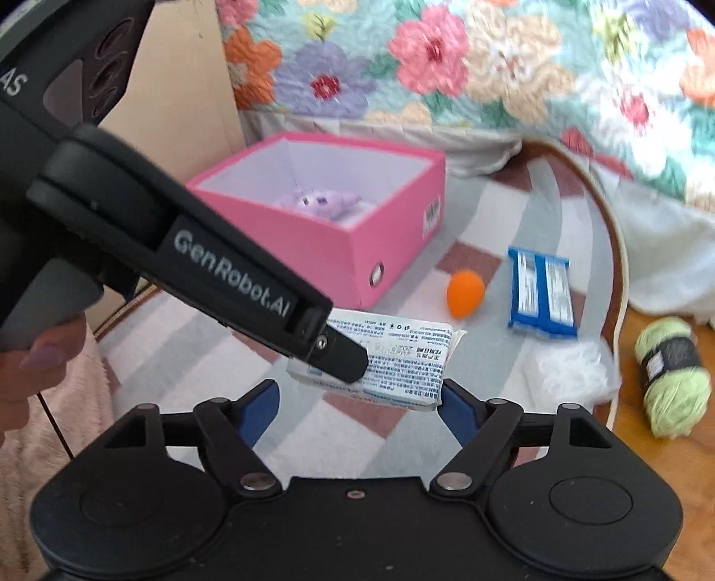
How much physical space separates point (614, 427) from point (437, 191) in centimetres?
32.9

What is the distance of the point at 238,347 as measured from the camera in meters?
0.333

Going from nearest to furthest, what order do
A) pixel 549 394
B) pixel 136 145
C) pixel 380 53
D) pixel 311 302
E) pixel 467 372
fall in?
pixel 311 302, pixel 549 394, pixel 467 372, pixel 136 145, pixel 380 53

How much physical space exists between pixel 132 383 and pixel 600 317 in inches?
21.35

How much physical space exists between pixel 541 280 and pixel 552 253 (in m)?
0.086

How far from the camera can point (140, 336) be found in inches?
14.02

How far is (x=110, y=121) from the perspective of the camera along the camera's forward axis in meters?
0.280

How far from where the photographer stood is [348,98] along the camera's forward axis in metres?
0.452

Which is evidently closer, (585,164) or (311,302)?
(311,302)

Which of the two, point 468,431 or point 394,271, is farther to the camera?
point 394,271

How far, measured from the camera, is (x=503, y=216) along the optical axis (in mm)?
429

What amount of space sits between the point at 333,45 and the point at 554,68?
1.056 feet

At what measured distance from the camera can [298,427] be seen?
27.0 centimetres

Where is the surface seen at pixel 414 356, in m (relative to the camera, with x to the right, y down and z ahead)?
(0.024, 0.018, 0.132)

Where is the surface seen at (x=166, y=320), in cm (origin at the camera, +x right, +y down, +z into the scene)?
(-23.7, 1.3, 37.0)

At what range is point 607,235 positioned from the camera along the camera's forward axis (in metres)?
0.313

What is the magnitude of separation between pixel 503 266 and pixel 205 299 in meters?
0.387

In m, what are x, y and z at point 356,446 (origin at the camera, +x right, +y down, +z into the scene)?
(0.001, 0.110, 0.255)

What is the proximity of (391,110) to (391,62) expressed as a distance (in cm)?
8.2

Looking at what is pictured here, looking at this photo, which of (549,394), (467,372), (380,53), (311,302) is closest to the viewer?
(311,302)

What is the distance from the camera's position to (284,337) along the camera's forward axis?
79mm

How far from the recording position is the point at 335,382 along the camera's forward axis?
0.141 m
